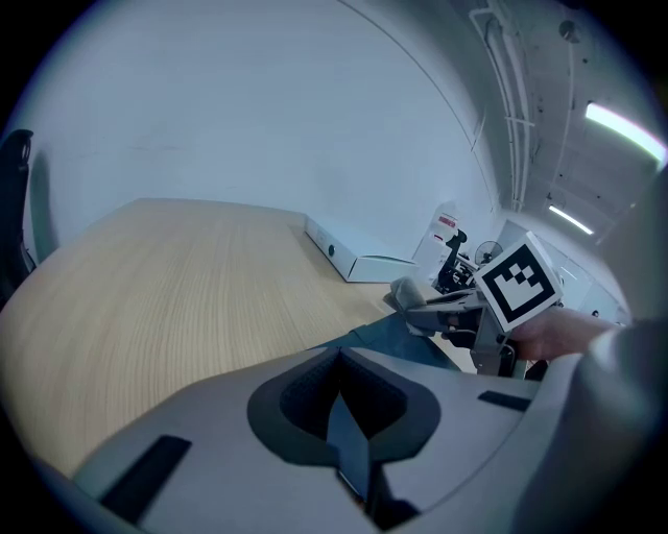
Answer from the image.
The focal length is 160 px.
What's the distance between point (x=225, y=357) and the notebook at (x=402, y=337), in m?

Around 0.216 m.

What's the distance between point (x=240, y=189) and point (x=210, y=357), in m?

Around 0.803 m.

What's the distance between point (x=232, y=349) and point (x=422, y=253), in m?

Around 2.045 m.

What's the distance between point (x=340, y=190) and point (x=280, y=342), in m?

Around 0.969 m.

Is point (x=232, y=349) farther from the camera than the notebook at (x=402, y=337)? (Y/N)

N.

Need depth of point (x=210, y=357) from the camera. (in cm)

Around 11.7 cm.

